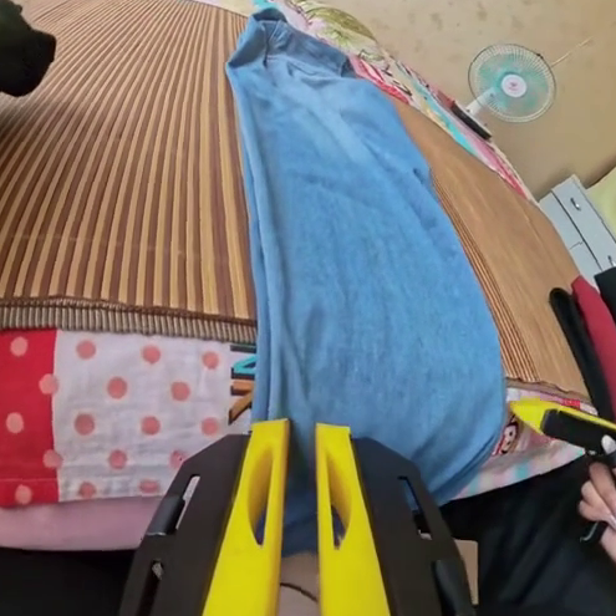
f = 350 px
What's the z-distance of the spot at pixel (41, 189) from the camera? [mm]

213mm

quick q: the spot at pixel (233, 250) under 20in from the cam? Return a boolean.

true

